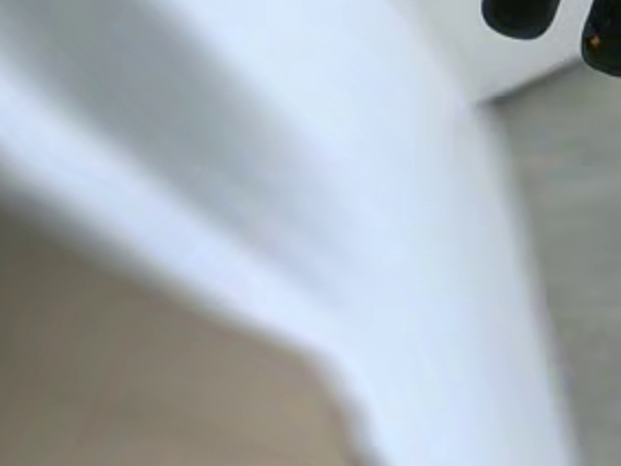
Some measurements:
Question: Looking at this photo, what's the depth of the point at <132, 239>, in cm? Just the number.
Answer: 30.7

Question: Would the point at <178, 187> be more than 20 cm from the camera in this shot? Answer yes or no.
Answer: Yes

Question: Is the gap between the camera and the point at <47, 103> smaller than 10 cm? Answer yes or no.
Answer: No

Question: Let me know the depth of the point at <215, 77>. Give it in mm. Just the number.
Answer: 405

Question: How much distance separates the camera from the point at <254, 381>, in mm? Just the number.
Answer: 342

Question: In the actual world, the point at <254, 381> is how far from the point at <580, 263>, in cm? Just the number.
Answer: 49.9

